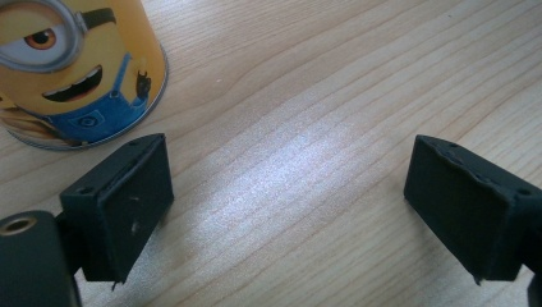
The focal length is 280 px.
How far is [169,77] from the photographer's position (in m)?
0.123

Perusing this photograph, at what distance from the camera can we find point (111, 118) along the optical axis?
101 mm

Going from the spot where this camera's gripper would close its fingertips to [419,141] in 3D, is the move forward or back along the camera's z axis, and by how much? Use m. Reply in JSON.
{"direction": "back", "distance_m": 0.027}

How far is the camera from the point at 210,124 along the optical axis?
0.372ft

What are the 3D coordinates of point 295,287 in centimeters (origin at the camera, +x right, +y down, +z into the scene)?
(0.8, 4.3, 9.0)

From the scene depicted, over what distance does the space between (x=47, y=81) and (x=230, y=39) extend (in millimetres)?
78

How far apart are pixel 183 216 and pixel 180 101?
49 millimetres

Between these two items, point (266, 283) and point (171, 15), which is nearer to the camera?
point (266, 283)

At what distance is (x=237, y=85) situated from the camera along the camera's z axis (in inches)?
4.79

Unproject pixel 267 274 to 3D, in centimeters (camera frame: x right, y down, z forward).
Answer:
(-0.1, 4.0, 9.1)

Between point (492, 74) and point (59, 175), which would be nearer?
point (59, 175)

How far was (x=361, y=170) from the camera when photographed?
0.107m

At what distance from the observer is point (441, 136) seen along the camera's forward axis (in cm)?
11.3

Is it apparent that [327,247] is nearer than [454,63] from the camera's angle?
Yes

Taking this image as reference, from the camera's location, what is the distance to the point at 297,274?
9.1 centimetres

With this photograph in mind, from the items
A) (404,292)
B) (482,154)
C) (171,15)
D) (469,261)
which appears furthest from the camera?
(171,15)

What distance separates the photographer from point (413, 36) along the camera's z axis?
13.5 centimetres

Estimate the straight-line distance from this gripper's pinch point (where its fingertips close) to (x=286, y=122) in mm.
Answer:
16

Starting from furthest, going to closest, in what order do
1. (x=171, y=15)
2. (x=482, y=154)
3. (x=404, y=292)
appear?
(x=171, y=15) > (x=482, y=154) > (x=404, y=292)

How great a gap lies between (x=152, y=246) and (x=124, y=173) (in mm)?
37

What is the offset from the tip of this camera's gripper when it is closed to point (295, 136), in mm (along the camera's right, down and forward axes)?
(0, -9, 0)

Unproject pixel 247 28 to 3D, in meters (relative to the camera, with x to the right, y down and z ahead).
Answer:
(-0.012, -0.061, 0.135)

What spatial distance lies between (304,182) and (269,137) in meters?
0.023

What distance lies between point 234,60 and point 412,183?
90 mm

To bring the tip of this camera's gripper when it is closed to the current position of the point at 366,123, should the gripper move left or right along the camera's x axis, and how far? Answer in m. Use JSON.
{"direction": "right", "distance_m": 0.030}

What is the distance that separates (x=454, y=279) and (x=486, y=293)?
10 mm

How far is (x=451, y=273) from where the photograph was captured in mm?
93
